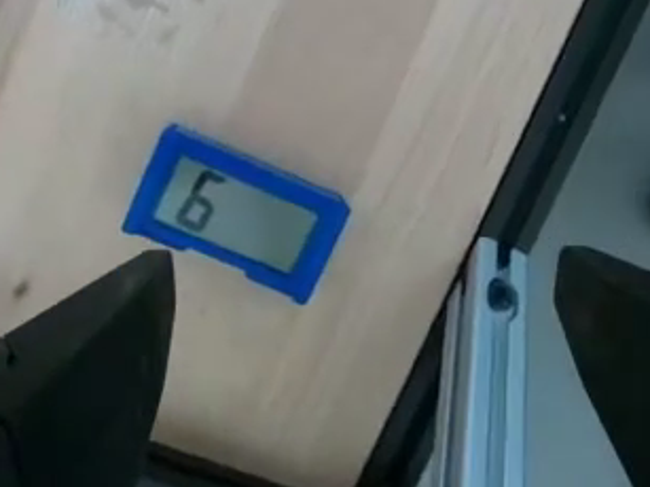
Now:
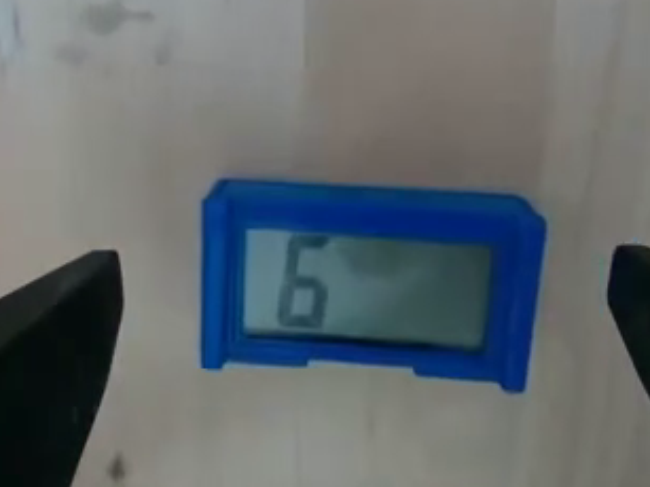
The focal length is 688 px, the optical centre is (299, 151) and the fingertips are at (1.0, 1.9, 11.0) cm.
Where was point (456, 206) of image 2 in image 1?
[305, 187]
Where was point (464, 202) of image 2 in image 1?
[310, 188]
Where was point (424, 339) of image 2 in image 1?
[258, 258]
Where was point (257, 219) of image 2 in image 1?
[189, 153]
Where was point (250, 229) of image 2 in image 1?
[183, 158]
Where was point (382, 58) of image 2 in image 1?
[293, 89]
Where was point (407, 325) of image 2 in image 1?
[251, 246]
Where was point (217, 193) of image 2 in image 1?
[170, 130]
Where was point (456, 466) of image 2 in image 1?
[247, 345]
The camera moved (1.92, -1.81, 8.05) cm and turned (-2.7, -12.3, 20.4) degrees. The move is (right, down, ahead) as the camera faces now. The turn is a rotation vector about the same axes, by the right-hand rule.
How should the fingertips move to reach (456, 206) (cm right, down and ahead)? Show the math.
Same point in image 1: (305, 187)
Lens distortion: small
Corrected for the turn = (305, 187) rotated by (2.7, 12.3, -20.4) degrees = (459, 125)
Parallax in y = 125 - 206 = -81 px
Pixels from centre = 125 - 151 = -26 px
Depth = (focal length * move down - pixels from centre * move ahead) / parallax = (688 * (-1.81) - (-26) * 8.05) / (-81) = (-1245.28 - (-209.3)) / (-81) = -1035.98 / (-81) = 12.8 cm
Right of the camera = (x - centre x) * depth / focal length = (456 - 299) * 12.8 / 688 = 2.9 cm
Down from the camera = (y - centre y) * depth / focal length = (206 - 151) * 12.8 / 688 = 1.0 cm
Offset = (right, down, depth) - fingertips = (2.9, 1.0, 12.8) - (1.0, 1.9, 11.0) = (1.9, -0.9, 1.8) cm
Between the fingers? no
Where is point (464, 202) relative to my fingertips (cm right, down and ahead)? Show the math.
Same point in image 1: (310, 188)
Lens distortion: small
Corrected for the turn = (310, 188) rotated by (2.7, 12.3, -20.4) degrees = (464, 124)
Parallax in y = 124 - 202 = -78 px
Pixels from centre = 124 - 151 = -27 px
Depth = (focal length * move down - pixels from centre * move ahead) / parallax = (688 * (-1.81) - (-27) * 8.05) / (-78) = (-1245.28 - (-217.35)) / (-78) = -1027.93 / (-78) = 13.2 cm
Right of the camera = (x - centre x) * depth / focal length = (464 - 299) * 13.2 / 688 = 3.2 cm
Down from the camera = (y - centre y) * depth / focal length = (202 - 151) * 13.2 / 688 = 1.0 cm
Offset = (right, down, depth) - fingertips = (3.2, 1.0, 13.2) - (1.0, 1.9, 11.0) = (2.2, -0.9, 2.2) cm
Between the fingers? no
